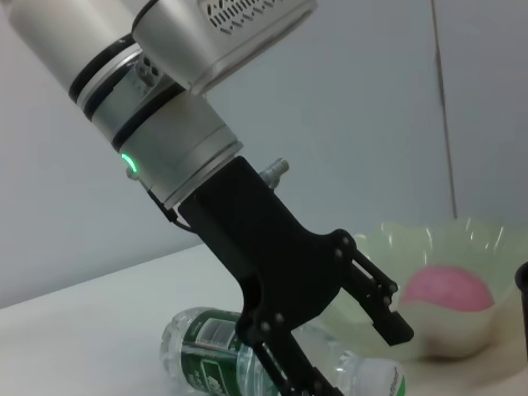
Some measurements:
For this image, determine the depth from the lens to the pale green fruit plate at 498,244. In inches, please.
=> Estimated at 22.6 in.
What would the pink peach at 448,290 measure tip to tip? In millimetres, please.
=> That's around 53 mm.
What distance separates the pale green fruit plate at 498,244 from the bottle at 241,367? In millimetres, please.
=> About 272 mm apart.
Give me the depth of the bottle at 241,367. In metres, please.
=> Depth: 0.428 m.
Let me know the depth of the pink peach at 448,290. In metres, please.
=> Around 0.452 m.
